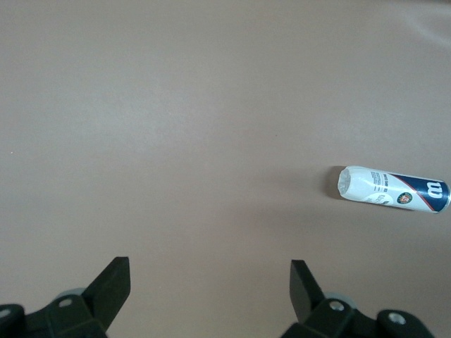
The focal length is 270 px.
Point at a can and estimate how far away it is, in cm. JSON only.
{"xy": [361, 183], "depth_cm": 56.3}
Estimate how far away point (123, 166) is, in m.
0.62
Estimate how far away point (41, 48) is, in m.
0.59
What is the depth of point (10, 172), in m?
0.61
